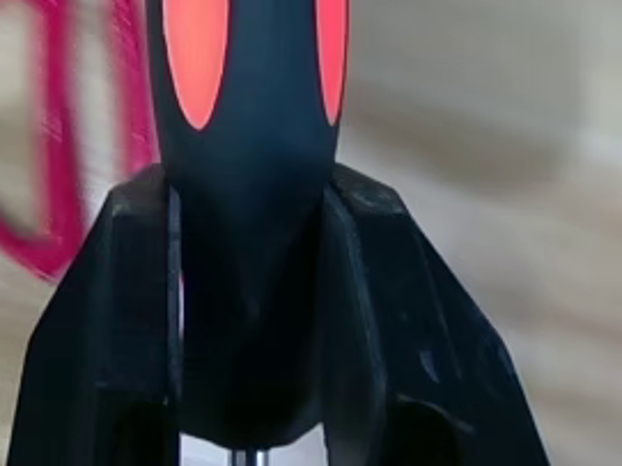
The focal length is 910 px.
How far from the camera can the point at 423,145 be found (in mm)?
271

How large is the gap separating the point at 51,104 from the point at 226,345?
0.474ft

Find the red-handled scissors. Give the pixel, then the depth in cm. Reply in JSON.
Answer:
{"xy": [26, 131], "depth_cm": 23.8}

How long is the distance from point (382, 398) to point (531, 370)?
7.50 inches

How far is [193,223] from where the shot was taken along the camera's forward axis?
117 millimetres

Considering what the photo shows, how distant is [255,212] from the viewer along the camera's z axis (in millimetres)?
116

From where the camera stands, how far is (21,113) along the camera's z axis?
0.783 ft

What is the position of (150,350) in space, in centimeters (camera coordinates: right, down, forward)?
(-1.6, 1.1, 8.8)

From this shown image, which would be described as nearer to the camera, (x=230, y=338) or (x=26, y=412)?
(x=26, y=412)

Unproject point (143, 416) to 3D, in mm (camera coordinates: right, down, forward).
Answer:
(-15, 16, 82)

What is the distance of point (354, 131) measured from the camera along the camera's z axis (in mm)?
266

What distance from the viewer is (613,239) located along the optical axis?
11.12 inches

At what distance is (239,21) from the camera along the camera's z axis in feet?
0.370

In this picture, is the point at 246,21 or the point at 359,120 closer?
the point at 246,21

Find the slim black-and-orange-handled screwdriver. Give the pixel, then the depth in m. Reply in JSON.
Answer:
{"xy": [246, 53], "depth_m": 0.113}

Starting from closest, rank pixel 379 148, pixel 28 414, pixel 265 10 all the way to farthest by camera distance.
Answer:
pixel 28 414 → pixel 265 10 → pixel 379 148

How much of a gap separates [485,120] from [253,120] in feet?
0.578

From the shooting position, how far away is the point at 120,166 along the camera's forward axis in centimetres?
24.4
